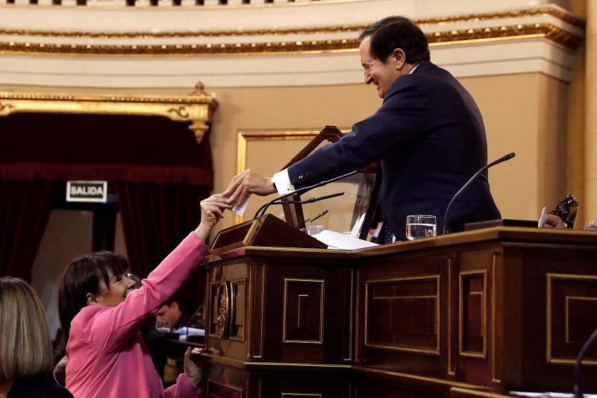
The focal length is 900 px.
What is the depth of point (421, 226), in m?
2.482
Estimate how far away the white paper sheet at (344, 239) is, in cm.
270.7
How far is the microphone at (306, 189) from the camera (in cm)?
273.2
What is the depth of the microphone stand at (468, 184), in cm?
226.9
